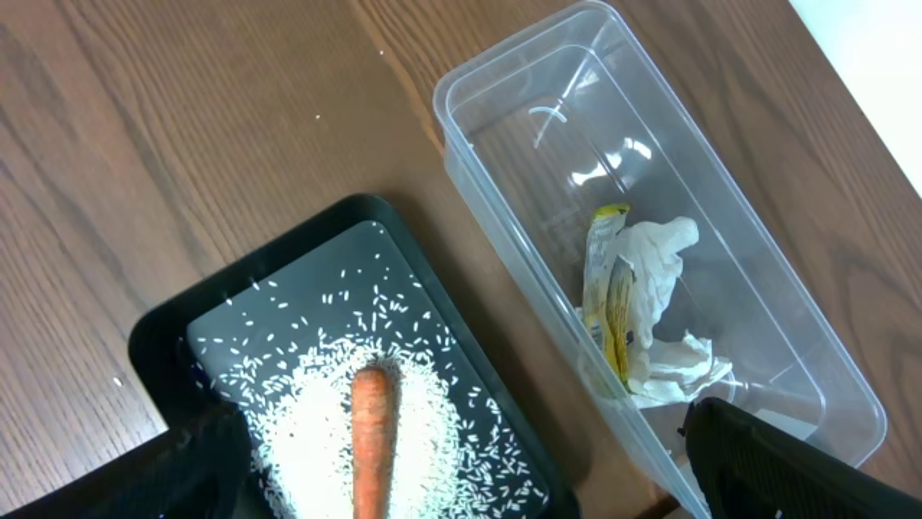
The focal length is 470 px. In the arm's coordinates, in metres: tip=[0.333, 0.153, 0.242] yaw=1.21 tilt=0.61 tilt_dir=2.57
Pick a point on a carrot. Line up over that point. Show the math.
Carrot: at (372, 391)
Spot straight below the gripper: (411, 354)
Offset right in the image ≈ -0.026 m
Offset up in the image ≈ -0.024 m
Image right, in the arm's axes = (cos(yaw), sin(yaw)) = (cos(1.21), sin(1.21)) = (0.353, 0.936)
Image up, in the arm's axes = (-sin(yaw), cos(yaw)) = (-0.936, 0.353)
Move = offset right * image right + offset up * image up = -0.026 * (0.353, 0.936) + (-0.024) * (-0.936, 0.353) = (0.013, -0.033) m
Goal = tip + move = (0.333, 0.153) + (0.013, -0.033) = (0.346, 0.120) m
Length of the move = sqrt(0.013^2 + (-0.033)^2) = 0.035 m
Lined up already (within 0.02 m)? 0.035 >= 0.02, so no
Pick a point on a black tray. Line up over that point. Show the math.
Black tray: at (167, 359)
Spot straight below the gripper: (411, 354)
Offset right in the image ≈ -0.166 m
Offset up in the image ≈ -0.005 m
Image right, in the arm's axes = (cos(yaw), sin(yaw)) = (cos(1.21), sin(1.21)) = (0.353, 0.936)
Image up, in the arm's axes = (-sin(yaw), cos(yaw)) = (-0.936, 0.353)
Move = offset right * image right + offset up * image up = -0.166 * (0.353, 0.936) + (-0.005) * (-0.936, 0.353) = (-0.054, -0.157) m
Goal = tip + move = (0.333, 0.153) + (-0.054, -0.157) = (0.279, -0.004) m
Length of the move = sqrt((-0.054)^2 + (-0.157)^2) = 0.166 m
Lined up already (within 0.02 m)? 0.166 >= 0.02, so no
